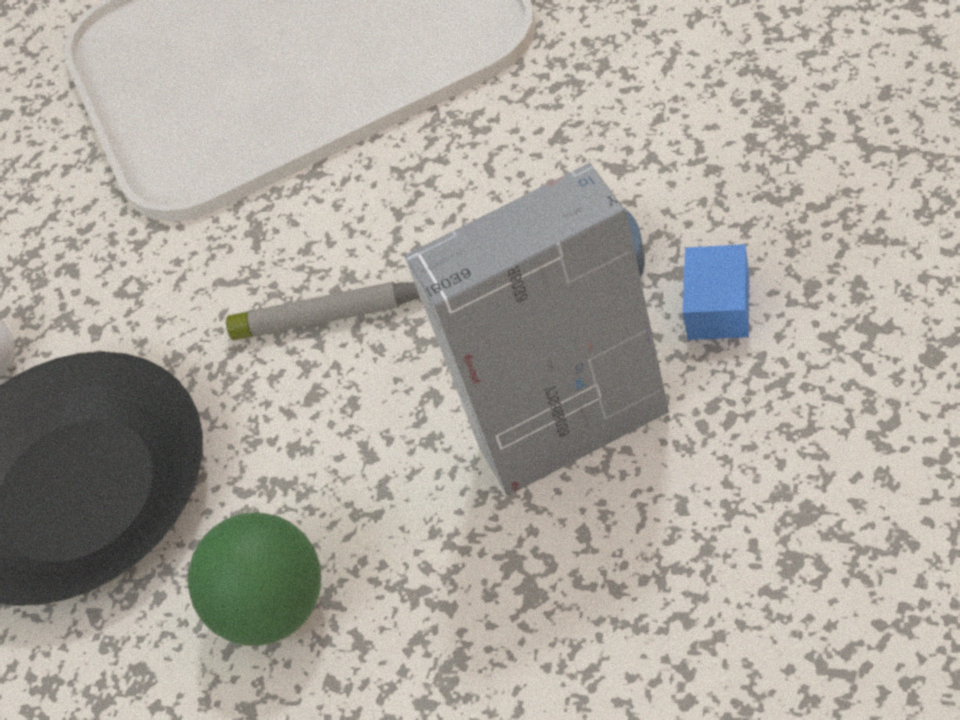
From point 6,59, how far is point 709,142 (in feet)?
1.67

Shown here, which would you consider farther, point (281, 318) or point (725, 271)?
point (281, 318)

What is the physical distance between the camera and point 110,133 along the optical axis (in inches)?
43.35

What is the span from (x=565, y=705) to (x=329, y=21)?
1.720 feet

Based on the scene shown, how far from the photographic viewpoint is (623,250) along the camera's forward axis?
77.4 centimetres

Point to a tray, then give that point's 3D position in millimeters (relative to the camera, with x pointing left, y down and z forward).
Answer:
[269, 84], at (138, -180, 1096)

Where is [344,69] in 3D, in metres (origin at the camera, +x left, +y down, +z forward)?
(0.088, -0.189, 1.089)

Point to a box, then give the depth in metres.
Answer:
(544,326), 0.789 metres

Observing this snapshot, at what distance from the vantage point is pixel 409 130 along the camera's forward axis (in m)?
1.05

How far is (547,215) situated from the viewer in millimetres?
762

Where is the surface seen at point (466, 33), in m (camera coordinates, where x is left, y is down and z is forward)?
(0.009, -0.212, 1.085)

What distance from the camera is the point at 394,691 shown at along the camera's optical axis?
82.5 centimetres

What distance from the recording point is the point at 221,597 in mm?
810

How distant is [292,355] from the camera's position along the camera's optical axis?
37.91 inches

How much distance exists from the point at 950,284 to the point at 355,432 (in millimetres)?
331

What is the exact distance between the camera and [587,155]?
100.5cm

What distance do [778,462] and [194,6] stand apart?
55.1 cm

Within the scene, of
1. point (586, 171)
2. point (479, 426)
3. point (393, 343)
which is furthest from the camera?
point (393, 343)

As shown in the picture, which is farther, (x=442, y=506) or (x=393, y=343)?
(x=393, y=343)
